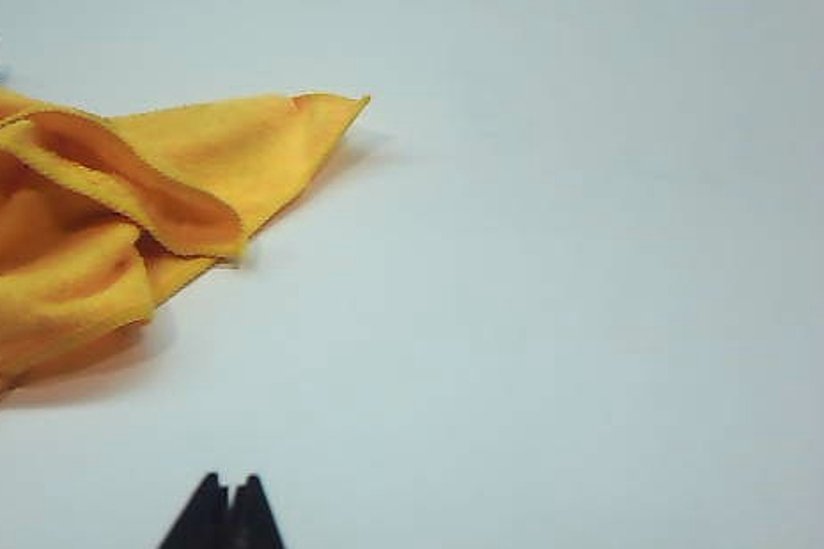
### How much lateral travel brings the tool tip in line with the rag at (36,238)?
Probably 92 mm left.

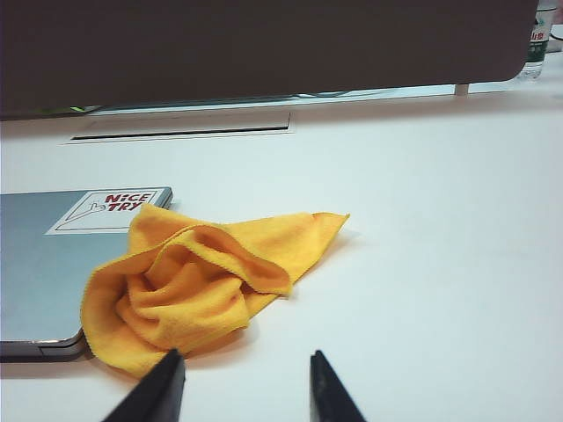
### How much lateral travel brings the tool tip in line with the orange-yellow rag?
Probably 62 mm left.

